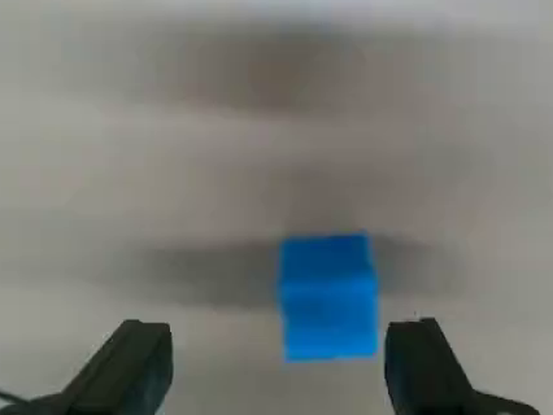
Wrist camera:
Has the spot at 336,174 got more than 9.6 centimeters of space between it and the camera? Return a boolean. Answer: True
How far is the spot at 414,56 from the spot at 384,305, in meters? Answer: Approx. 0.109 meters.
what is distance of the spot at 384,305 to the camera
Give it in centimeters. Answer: Approx. 22.5 centimeters.
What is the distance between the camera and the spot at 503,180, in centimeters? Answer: Approx. 19.9 centimeters.
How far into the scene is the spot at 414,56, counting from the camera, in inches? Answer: Approx. 7.1 inches.
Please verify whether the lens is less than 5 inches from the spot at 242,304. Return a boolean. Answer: False
